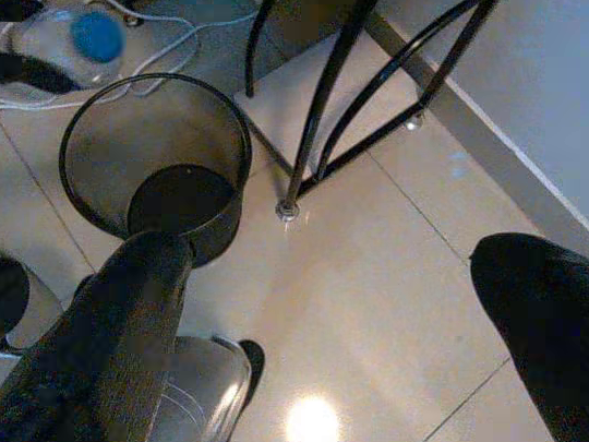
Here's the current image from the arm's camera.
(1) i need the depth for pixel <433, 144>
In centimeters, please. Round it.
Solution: 84 centimeters
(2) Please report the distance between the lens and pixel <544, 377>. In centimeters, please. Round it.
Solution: 7 centimeters
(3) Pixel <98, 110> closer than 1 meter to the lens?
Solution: yes
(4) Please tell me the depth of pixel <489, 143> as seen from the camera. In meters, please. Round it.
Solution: 0.82 meters
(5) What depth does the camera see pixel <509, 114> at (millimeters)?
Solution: 750 millimeters
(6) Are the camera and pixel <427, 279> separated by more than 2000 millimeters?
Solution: no
